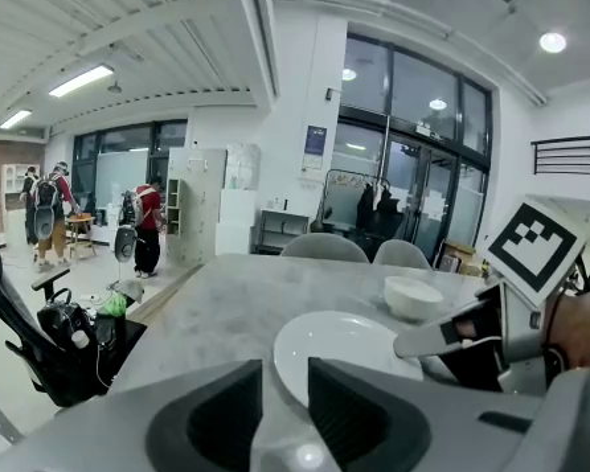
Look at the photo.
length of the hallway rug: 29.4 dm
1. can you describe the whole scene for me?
it's a bright indoor room with pale walls, seen from just above a table with some dishware on it and gripper parts in the foreground. a few people wearing backpacks are standing off to the left, and there are tall dark-framed windows and glass doors at the back. some clothes hang on a rack near the doors.
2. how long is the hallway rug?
the hallway rug is 29.4 dm long.
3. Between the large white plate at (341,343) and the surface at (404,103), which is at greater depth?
the surface at (404,103)
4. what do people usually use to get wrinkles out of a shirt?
an iron or a steamer
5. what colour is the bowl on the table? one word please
white
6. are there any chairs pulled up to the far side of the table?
yes, there are
